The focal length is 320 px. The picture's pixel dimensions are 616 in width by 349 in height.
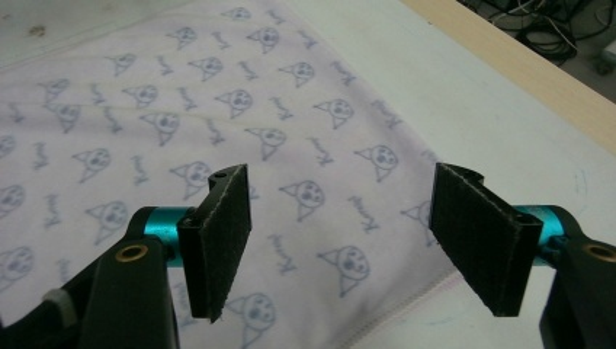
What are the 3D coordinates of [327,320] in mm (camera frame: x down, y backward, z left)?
(83, -179, -11)

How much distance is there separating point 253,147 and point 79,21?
0.261 meters

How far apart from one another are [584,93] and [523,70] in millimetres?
53

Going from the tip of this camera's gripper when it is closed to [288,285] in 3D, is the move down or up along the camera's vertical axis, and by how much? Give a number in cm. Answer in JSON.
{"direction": "down", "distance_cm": 6.0}

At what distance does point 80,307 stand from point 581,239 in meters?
0.108

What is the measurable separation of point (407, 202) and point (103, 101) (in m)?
0.263

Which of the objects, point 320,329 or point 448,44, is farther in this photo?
point 448,44

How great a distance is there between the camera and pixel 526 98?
0.837 ft

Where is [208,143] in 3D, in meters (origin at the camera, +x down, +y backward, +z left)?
(-0.024, -0.242, 0.076)

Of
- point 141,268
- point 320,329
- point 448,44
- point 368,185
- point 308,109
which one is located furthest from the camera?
point 448,44

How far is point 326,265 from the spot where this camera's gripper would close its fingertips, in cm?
9.6

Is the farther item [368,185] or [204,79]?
[204,79]

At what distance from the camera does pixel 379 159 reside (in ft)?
0.758

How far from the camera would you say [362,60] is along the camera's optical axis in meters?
0.283

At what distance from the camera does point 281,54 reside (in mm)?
290

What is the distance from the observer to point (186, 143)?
0.243 meters

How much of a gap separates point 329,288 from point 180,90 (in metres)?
0.204

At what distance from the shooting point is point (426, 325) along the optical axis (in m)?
0.176

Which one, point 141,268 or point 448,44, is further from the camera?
point 448,44

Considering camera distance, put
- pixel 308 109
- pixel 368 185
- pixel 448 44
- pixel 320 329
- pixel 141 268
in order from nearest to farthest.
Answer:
pixel 141 268
pixel 320 329
pixel 368 185
pixel 308 109
pixel 448 44

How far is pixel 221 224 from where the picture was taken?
8.4 cm

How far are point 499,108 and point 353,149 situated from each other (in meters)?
0.124

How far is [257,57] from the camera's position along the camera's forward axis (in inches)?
11.37

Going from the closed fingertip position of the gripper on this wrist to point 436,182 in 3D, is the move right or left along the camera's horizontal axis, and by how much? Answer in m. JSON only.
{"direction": "right", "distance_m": 0.038}

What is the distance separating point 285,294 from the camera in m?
0.187

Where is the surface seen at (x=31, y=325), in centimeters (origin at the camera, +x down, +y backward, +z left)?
(2.8, -5.8, 5.1)

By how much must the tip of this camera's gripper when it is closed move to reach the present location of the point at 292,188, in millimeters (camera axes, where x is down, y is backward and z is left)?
(3, -109, 19)
